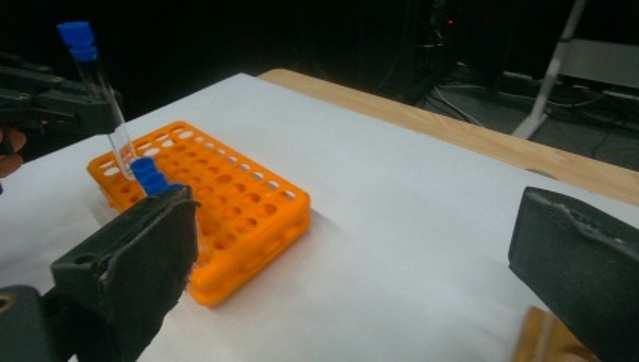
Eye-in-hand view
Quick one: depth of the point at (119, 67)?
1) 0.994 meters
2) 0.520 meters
1)
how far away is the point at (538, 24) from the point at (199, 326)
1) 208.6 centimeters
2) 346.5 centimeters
1)
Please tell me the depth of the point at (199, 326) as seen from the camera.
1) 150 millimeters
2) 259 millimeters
2)
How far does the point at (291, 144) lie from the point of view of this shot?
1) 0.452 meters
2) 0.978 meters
1)
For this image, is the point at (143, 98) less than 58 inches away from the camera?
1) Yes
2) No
1)
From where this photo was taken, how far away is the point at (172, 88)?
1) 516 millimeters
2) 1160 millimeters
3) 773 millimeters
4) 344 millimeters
2)
